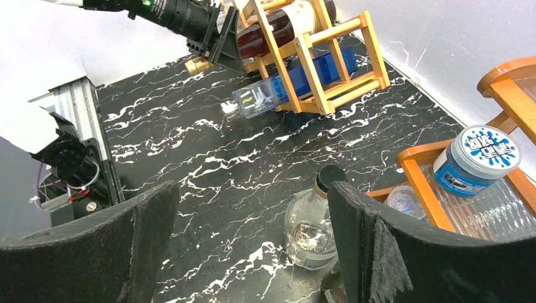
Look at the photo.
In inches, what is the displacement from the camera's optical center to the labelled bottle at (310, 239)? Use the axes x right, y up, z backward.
(2.0, -4.2, -13.4)

